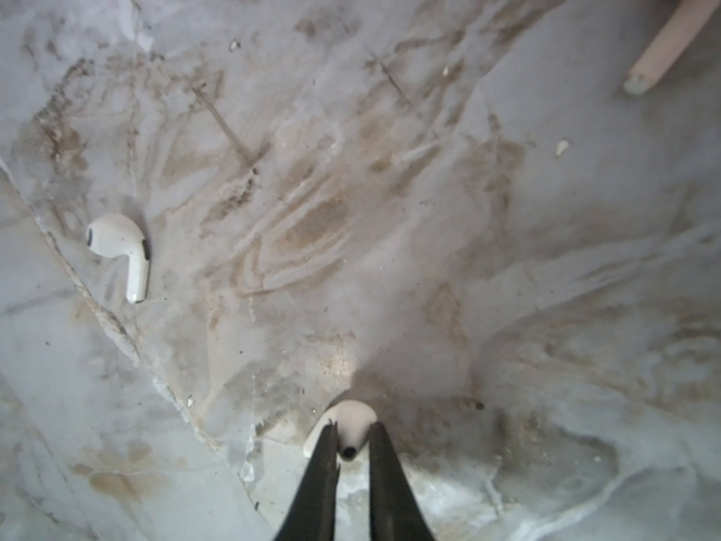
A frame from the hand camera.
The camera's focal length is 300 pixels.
Estimate the camera's range to the point at 618,418. Use millimeters. 88
What's the range from the camera to the bench near 536,281? Use millimeters. 87
The point at 575,218 is how far from the camera? Use millimeters. 83
The pink earbud near 667,46 — depth? Use millimeters. 70
What's the depth of the point at 236,292 in this frame? Use millimeters. 112
